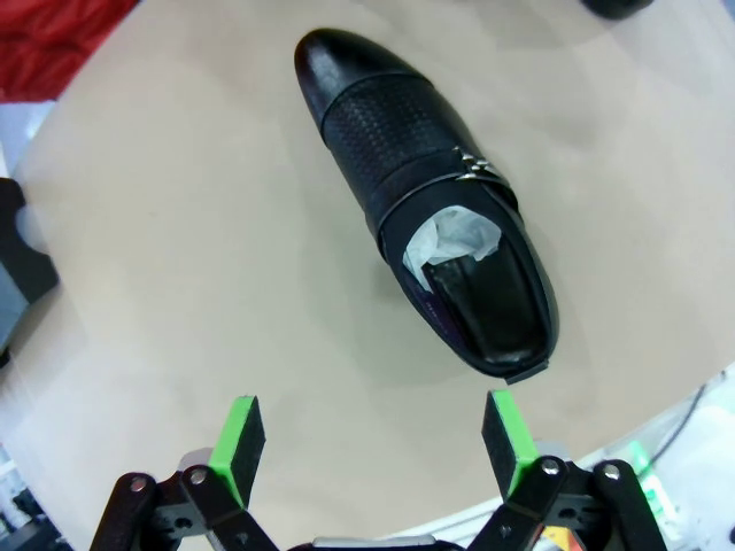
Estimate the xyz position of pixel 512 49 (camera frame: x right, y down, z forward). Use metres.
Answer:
(0.106, -0.172, 0.259)

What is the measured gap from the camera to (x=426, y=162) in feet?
0.699

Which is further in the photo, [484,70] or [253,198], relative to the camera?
[253,198]

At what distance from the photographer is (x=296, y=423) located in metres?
0.356

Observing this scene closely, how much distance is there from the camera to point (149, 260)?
1.176 ft

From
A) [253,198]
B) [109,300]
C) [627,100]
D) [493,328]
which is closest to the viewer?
[493,328]

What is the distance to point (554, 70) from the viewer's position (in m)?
0.256

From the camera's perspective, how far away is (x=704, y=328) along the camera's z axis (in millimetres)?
263

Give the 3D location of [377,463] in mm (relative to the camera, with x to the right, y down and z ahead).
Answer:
(8, 160, 347)

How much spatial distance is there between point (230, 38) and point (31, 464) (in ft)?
2.446

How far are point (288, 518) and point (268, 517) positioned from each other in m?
0.026

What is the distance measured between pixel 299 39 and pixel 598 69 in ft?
0.768

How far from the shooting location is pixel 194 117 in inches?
12.67

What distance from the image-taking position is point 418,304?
0.230 m

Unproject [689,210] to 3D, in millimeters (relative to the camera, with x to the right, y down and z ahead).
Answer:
(249, -57, 250)

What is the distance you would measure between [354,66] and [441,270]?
145 mm

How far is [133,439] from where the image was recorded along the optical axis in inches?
16.31

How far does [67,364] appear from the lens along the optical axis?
420 mm

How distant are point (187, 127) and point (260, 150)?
3.09 inches

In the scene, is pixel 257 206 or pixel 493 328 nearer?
pixel 493 328

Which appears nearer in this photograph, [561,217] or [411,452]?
[561,217]

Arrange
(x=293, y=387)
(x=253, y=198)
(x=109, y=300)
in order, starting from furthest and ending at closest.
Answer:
1. (x=109, y=300)
2. (x=293, y=387)
3. (x=253, y=198)

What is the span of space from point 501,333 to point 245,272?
0.703 ft
